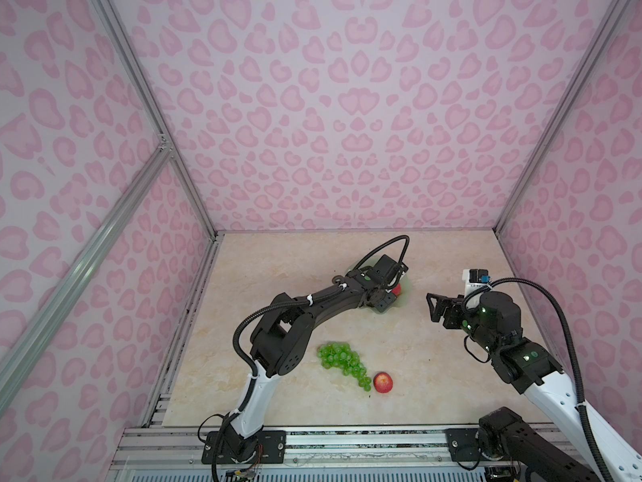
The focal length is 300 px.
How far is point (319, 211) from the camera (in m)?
1.196
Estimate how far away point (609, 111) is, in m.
0.756
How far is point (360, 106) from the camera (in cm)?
90.3
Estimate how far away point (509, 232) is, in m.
1.207
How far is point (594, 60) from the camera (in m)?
0.767
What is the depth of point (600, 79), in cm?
77.9
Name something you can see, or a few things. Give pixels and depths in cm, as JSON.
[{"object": "aluminium diagonal frame bar", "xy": [38, 331], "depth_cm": 52.9}, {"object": "aluminium base rail", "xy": [135, 448], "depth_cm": 76.7}]
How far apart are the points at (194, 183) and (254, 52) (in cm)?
50.1
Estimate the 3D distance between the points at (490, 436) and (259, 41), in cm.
109.4
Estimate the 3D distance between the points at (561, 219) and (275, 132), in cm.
94.0
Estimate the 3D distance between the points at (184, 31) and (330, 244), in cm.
76.2
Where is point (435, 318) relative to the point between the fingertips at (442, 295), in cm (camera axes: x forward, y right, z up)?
-7.5, -4.2, -4.3
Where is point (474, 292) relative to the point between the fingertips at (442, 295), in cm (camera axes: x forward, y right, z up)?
-13.9, 1.9, 2.5
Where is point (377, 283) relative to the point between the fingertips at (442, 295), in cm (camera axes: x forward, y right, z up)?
-6.5, -17.6, 3.7
